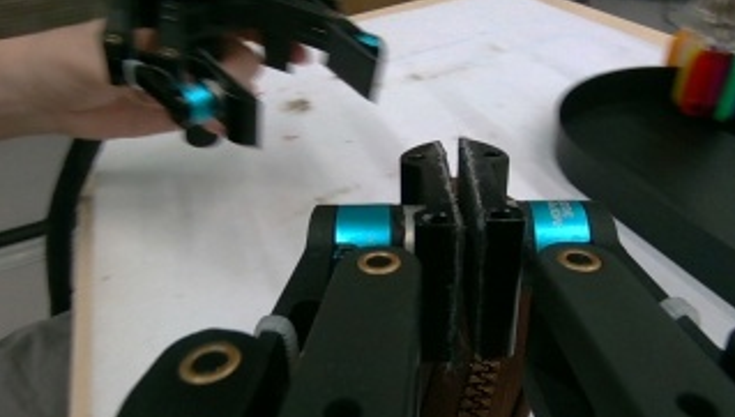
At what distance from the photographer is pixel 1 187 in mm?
1683

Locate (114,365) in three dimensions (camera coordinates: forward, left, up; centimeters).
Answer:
(25.1, 12.2, -7.6)

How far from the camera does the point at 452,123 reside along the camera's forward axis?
39.0 centimetres

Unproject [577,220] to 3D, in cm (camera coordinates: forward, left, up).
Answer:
(8.6, -3.7, -0.2)

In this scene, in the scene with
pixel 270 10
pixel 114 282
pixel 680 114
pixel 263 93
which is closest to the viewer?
pixel 270 10

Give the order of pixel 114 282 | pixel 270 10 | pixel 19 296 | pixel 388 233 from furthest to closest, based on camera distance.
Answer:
pixel 19 296
pixel 114 282
pixel 270 10
pixel 388 233

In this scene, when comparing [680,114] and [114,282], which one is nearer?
[114,282]

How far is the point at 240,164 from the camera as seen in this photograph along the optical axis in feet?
1.251

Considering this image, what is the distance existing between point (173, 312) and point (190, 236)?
62mm

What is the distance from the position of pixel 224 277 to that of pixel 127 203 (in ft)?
0.396

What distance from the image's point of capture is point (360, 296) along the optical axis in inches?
2.71

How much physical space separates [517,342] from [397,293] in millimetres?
37

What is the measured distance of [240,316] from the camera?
0.859 ft

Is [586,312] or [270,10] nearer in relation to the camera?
[586,312]

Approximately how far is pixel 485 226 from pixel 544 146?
286 millimetres

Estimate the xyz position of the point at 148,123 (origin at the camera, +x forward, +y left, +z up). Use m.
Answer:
(0.343, 0.144, 0.056)

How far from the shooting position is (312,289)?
8.1 cm

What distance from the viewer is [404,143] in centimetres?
37.4

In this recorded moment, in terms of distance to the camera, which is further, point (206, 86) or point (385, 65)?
point (385, 65)

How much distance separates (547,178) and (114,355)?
266 mm

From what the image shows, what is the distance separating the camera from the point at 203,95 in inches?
8.30

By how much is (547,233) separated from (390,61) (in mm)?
444

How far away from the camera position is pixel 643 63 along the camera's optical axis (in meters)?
0.433
